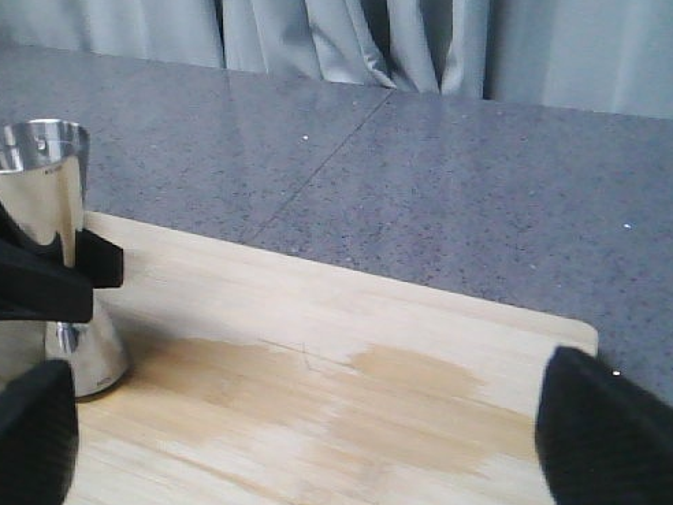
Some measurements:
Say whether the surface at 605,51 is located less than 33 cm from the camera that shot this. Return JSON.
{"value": false}
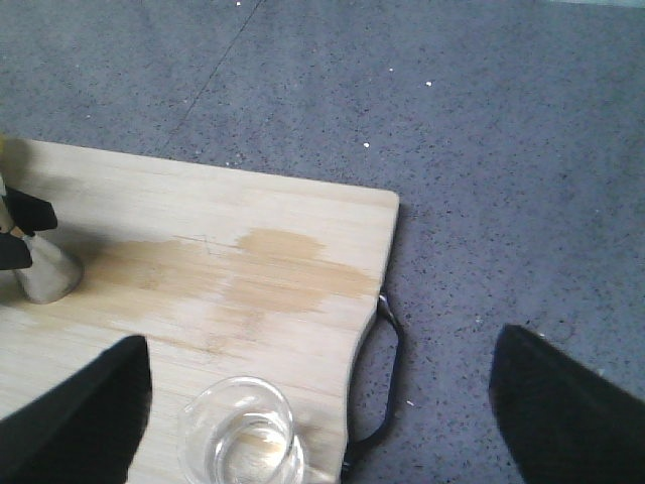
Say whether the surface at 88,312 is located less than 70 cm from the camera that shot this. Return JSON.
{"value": true}
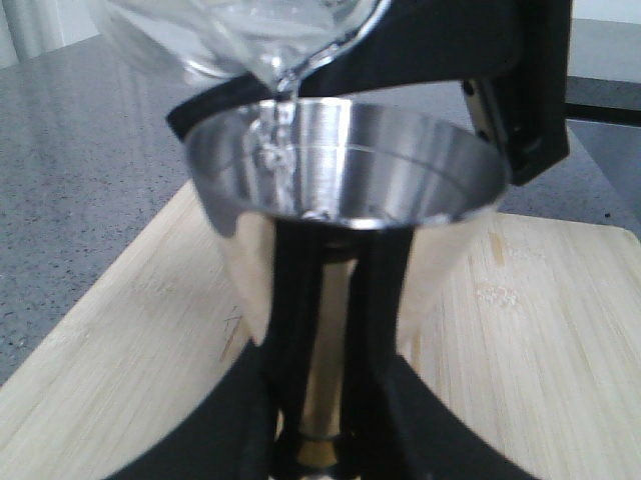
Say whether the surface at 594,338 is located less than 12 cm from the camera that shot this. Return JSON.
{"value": false}
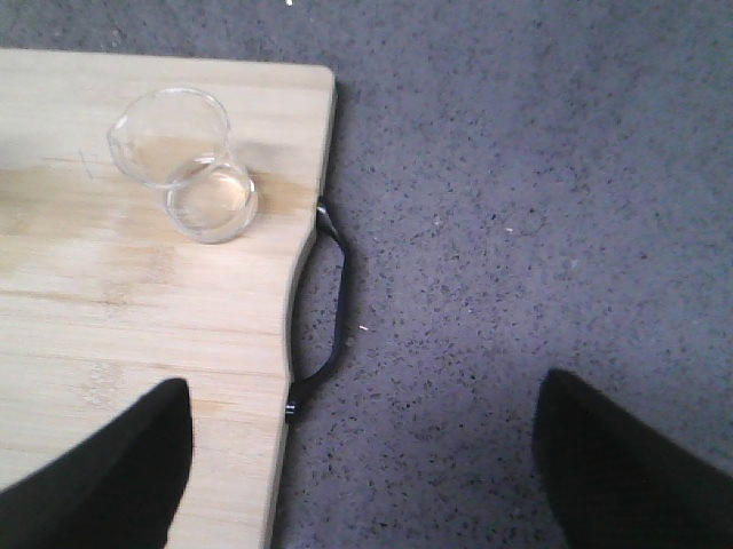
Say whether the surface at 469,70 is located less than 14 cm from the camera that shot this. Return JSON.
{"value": false}
